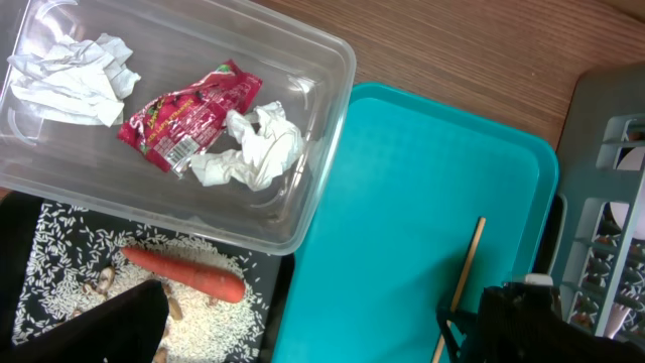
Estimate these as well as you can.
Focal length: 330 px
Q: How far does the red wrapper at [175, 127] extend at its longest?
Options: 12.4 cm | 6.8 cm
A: 12.4 cm
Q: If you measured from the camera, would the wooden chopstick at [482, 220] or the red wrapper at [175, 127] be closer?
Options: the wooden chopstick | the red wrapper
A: the red wrapper
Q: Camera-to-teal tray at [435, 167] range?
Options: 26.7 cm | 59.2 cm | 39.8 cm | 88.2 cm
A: 39.8 cm
